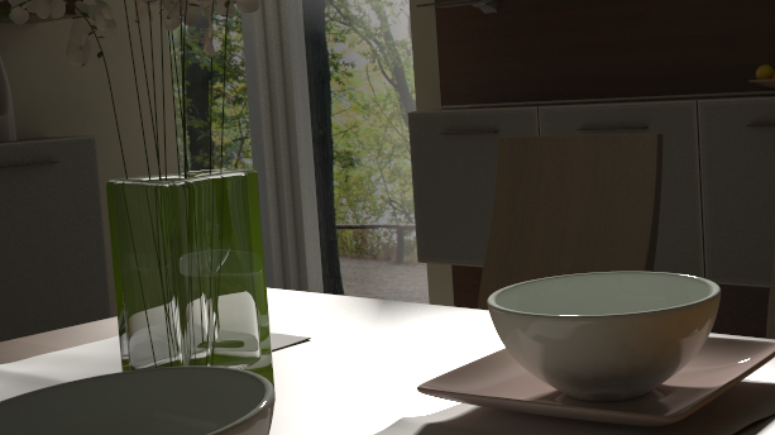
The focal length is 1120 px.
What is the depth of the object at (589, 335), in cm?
112.7
